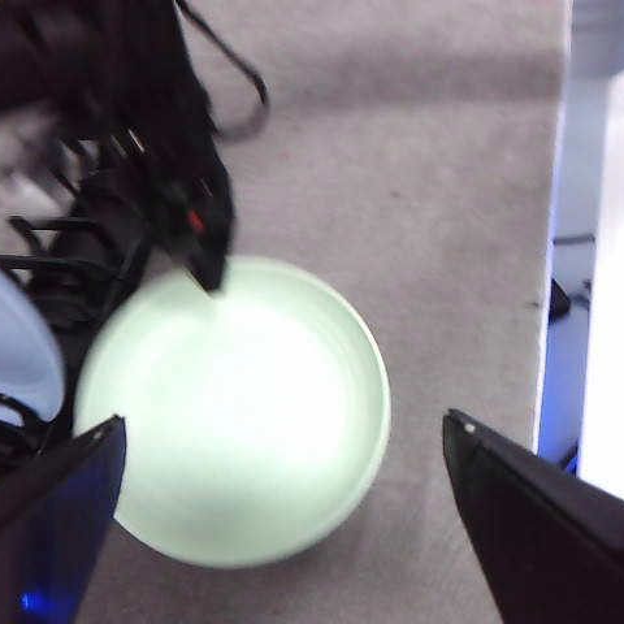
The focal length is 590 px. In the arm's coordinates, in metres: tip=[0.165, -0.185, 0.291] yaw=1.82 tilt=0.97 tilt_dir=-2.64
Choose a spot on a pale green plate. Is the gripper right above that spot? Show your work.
Pale green plate: at (247, 390)
Going straight down, the gripper lands at: (445, 595)
Error right in the image ≈ -0.096 m
Error up in the image ≈ 0.112 m
Image right, in the arm's axes = (cos(yaw), sin(yaw)) = (cos(1.82), sin(1.82)) = (-0.247, 0.969)
Image up, in the arm's axes = (-sin(yaw), cos(yaw)) = (-0.969, -0.247)
Move = error right · image right + error up · image up = -0.096 · (-0.247, 0.969) + 0.112 · (-0.969, -0.247) = (-0.085, -0.121) m
Target = tip + move = (0.165, -0.185) + (-0.085, -0.121) = (0.080, -0.306) m
Length of the move = √((-0.085)² + (-0.121)²) = 0.148 m
Lined up (within 0.02 m)? 0.148 ≥ 0.02, so no
